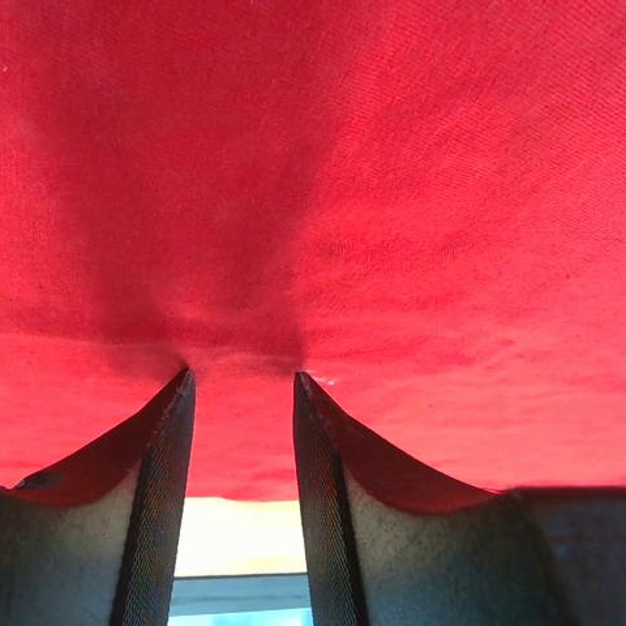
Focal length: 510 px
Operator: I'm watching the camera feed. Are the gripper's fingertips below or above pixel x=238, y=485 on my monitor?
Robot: In the frame, the gripper's fingertips are above pixel x=238, y=485.
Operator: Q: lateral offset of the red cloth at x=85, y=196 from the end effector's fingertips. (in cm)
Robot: Roughly 2.8 cm left for the red cloth at x=85, y=196.
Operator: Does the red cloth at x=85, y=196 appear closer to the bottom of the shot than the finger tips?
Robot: No.
